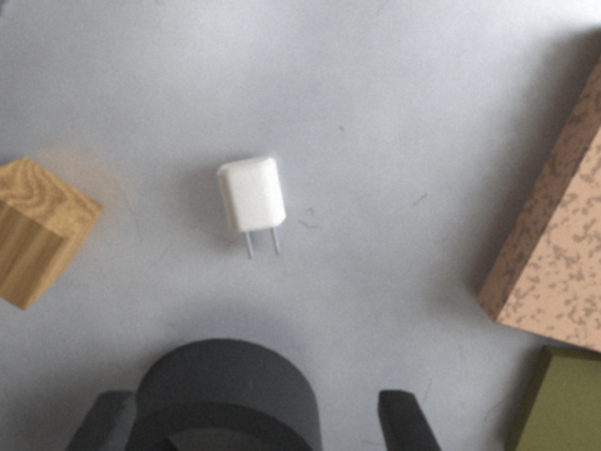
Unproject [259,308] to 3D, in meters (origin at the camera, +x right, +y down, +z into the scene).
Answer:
(-0.021, 0.043, 0.238)

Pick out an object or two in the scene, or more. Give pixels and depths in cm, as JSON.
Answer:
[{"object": "tile", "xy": [589, 404], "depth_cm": 25.3}, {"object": "cube", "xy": [16, 231], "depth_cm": 17.5}, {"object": "plug", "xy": [252, 197], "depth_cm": 20.0}]

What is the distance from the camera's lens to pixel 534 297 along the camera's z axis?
0.216 meters

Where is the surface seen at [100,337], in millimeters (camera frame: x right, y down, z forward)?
(-107, 60, 240)

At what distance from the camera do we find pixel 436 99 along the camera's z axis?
0.206m

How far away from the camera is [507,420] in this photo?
0.877 feet

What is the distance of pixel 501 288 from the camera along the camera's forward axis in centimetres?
22.2

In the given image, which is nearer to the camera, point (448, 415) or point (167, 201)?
point (167, 201)

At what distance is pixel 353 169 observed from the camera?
8.46 inches

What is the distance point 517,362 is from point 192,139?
0.203 meters

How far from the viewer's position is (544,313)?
219 millimetres

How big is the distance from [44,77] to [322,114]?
123 millimetres

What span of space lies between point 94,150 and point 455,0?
167 mm

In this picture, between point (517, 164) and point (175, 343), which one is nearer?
point (517, 164)

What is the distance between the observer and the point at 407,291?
0.237 meters

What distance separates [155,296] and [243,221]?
0.069 metres

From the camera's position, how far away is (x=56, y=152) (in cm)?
20.6
